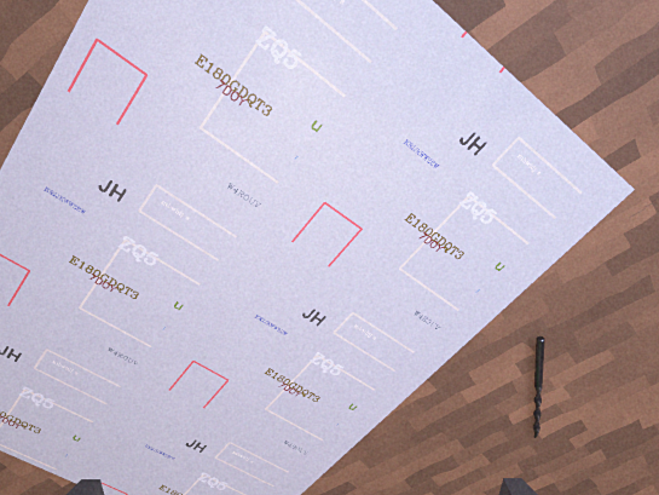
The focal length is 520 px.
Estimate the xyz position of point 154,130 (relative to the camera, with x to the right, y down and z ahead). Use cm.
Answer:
(-6.8, -4.5, 20.0)

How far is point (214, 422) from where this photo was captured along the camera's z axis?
269mm

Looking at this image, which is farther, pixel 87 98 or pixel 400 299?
pixel 400 299

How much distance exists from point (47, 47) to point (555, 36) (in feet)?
0.600

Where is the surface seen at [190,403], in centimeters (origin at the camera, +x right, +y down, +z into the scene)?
(-7.0, 7.9, 26.2)

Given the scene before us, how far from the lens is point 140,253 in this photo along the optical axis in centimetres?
22.3

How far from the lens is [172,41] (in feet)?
0.610

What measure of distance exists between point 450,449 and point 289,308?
0.414 feet

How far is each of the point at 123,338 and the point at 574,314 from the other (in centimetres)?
21.2

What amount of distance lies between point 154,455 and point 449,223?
0.648 feet

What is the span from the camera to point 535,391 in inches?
10.56

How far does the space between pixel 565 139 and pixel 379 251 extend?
86 mm

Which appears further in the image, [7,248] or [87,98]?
[7,248]

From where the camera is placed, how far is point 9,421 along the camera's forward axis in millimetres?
263

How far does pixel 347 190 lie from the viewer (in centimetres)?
21.4

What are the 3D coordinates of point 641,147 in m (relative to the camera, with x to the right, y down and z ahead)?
(0.125, -0.040, 0.212)

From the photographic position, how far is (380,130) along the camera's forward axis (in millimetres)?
204

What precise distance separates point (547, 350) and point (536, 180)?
0.295 ft

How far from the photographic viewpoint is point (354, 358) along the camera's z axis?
25.4cm

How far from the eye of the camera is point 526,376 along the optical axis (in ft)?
0.865
